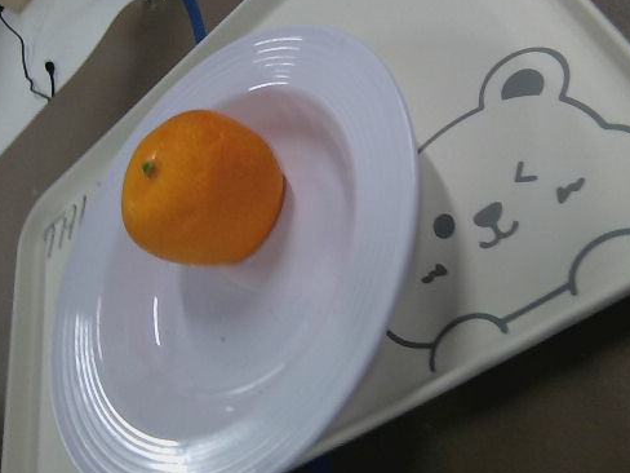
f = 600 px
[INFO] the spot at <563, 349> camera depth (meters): 0.185
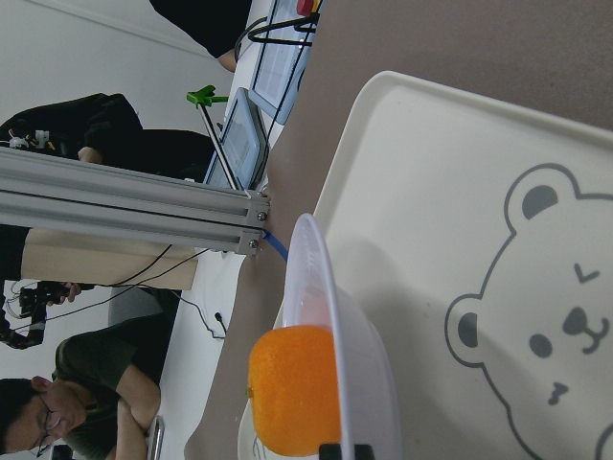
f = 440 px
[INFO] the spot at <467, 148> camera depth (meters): 0.239
